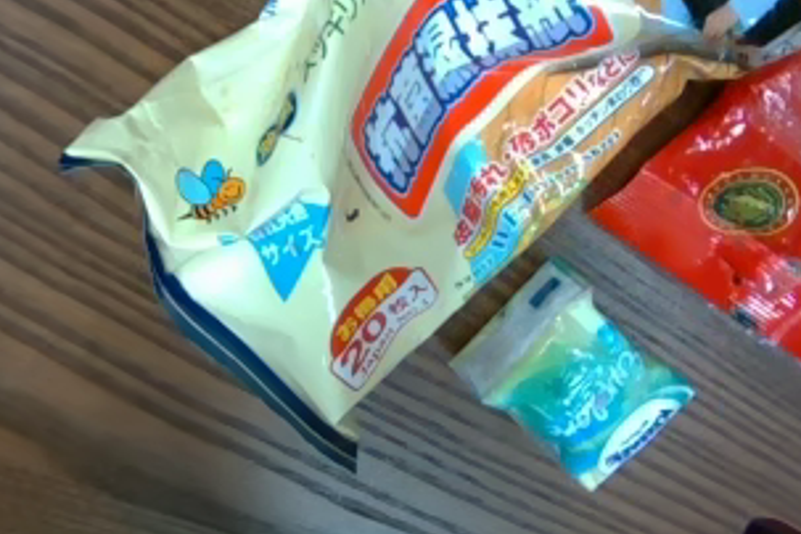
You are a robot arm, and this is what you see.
- In which direction, rightward or leftward from the camera, would a sideways sweep of the small teal packet located at (551, 366) bring it into contact with the red snack packet located at (767, 204)?
a) leftward
b) rightward
- b
- If the photo is rotated 180 degrees, on which side of the red snack packet located at (767, 204) does the small teal packet located at (551, 366) appear, right or left?
a) left
b) right
- b
